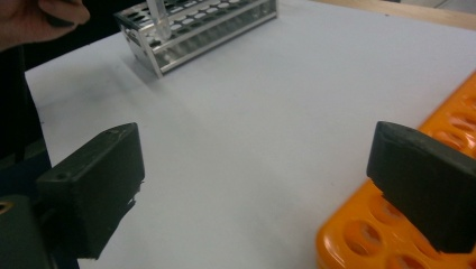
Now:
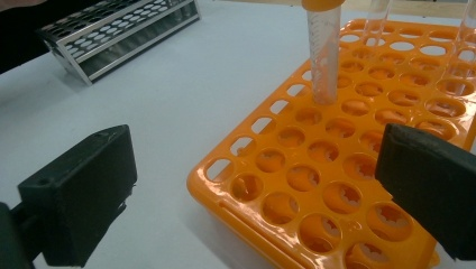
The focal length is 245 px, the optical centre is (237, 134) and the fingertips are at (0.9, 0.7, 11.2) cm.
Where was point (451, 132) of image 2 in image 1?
out of view
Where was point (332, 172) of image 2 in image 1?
out of view
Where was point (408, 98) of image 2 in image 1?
out of view
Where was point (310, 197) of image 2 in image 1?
out of view
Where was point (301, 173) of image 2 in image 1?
out of view
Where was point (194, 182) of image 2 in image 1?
[329, 246]
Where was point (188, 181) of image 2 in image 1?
[317, 241]
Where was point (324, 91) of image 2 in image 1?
out of view
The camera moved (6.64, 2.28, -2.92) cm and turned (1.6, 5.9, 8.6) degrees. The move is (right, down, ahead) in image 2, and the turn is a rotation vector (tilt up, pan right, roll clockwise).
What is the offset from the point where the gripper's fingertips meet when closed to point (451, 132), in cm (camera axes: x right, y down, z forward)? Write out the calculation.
Same point in image 1: out of view, so can't triangulate
Depth ~ 13.7 cm
Right of the camera = (x - centre x) * depth / focal length = (451 - 237) * 13.7 / 245 = 12.0 cm
Down from the camera = (y - centre y) * depth / focal length = (132 - 134) * 13.7 / 245 = -0.1 cm
Offset = (right, down, depth) - fingertips = (12.0, -0.1, 13.7) - (0.9, 0.7, 11.2) = (11.1, -0.8, 2.5) cm
If I closed now, would that point be between the fingertips? no
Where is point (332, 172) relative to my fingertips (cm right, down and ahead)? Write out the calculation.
Same point in image 1: out of view, so can't triangulate
Depth ~ 13.5 cm
Right of the camera = (x - centre x) * depth / focal length = (332 - 237) * 13.5 / 245 = 5.2 cm
Down from the camera = (y - centre y) * depth / focal length = (172 - 134) * 13.5 / 245 = 2.1 cm
Offset = (right, down, depth) - fingertips = (5.2, 2.1, 13.5) - (0.9, 0.7, 11.2) = (4.3, 1.4, 2.3) cm
If I closed now, would that point be between the fingertips? no
